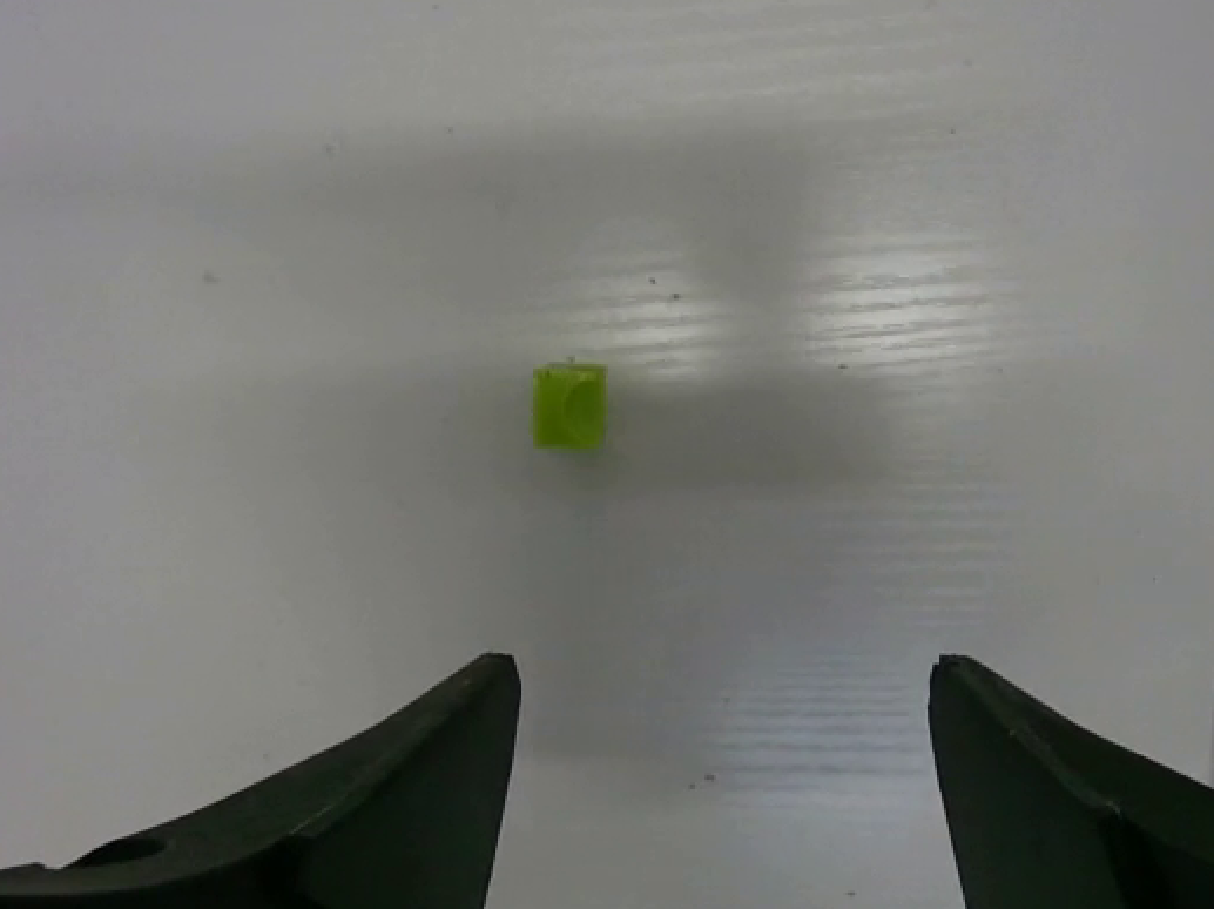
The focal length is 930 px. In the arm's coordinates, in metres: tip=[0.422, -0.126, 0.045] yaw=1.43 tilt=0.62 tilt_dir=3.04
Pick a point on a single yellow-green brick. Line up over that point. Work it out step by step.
Single yellow-green brick: at (569, 407)
Where the gripper would land: (730, 569)
Offset right in the image ≈ -0.033 m
Offset up in the image ≈ 0.038 m
Image right, in the arm's axes = (cos(yaw), sin(yaw)) = (cos(1.43), sin(1.43)) = (0.140, 0.990)
Image up, in the arm's axes = (-sin(yaw), cos(yaw)) = (-0.990, 0.140)
Move = offset right * image right + offset up * image up = -0.033 * (0.140, 0.990) + 0.038 * (-0.990, 0.140) = (-0.042, -0.027) m
Target = tip + move = (0.422, -0.126) + (-0.042, -0.027) = (0.380, -0.153) m
Distance to move = sqrt((-0.042)^2 + (-0.027)^2) = 0.050 m
Lined up to begin with (within 0.02 m)? 0.050 >= 0.02, so no
